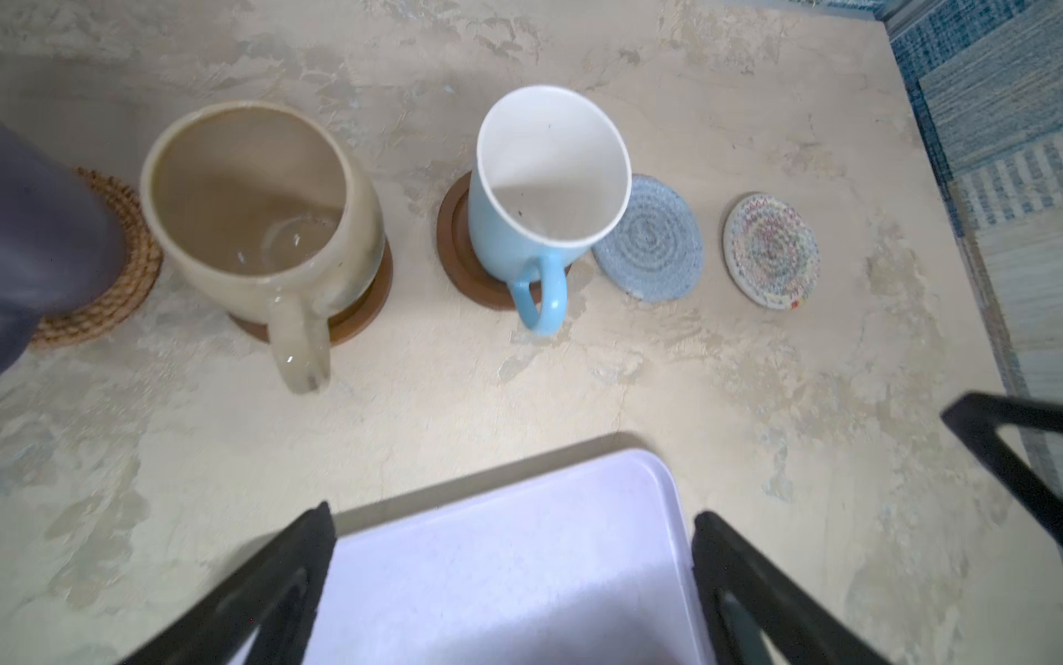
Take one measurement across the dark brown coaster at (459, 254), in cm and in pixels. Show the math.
True size ≈ 8.5 cm
Edge pixels: (447, 193), (485, 306)
Apparent size = sqrt((485 - 447)^2 + (306 - 193)^2) = 119 px
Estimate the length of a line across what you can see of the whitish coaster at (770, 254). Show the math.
True size ≈ 10.7 cm
Edge pixels: (729, 207), (808, 295)
Apparent size = sqrt((808 - 729)^2 + (295 - 207)^2) = 118 px
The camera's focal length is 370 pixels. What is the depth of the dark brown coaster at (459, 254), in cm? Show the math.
Distance from the camera = focal length * true size / apparent size = 370 * 8.5 / 119 = 26.4 cm
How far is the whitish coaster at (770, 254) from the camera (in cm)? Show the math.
Distance from the camera = focal length * true size / apparent size = 370 * 10.7 / 118 = 33.6 cm
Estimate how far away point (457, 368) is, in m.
0.27
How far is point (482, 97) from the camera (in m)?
0.32
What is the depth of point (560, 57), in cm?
34.1
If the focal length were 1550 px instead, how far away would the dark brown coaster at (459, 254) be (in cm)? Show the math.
Distance from the camera = focal length * true size / apparent size = 1550 * 8.5 / 119 = 110.7 cm
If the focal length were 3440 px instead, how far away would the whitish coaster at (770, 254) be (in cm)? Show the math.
Distance from the camera = focal length * true size / apparent size = 3440 * 10.7 / 118 = 311.9 cm
